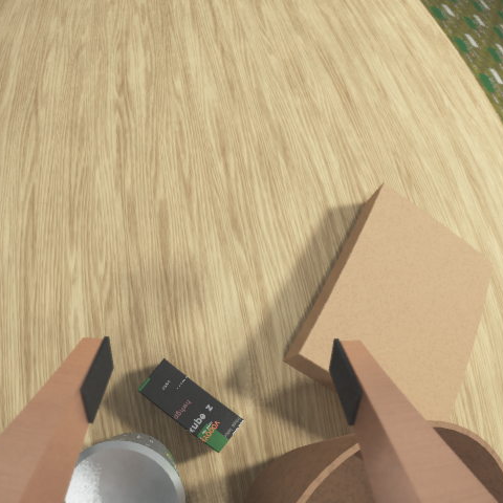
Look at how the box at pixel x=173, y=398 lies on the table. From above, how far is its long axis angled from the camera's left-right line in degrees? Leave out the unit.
36
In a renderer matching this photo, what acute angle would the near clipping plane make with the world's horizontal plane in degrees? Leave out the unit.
27
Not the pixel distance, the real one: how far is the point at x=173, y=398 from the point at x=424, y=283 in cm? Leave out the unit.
24.5
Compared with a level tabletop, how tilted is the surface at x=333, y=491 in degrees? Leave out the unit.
0
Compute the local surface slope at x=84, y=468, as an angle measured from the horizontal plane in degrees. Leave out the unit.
1
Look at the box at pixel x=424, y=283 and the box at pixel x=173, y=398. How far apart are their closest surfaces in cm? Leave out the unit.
6.3
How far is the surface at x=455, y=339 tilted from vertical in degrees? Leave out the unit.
90
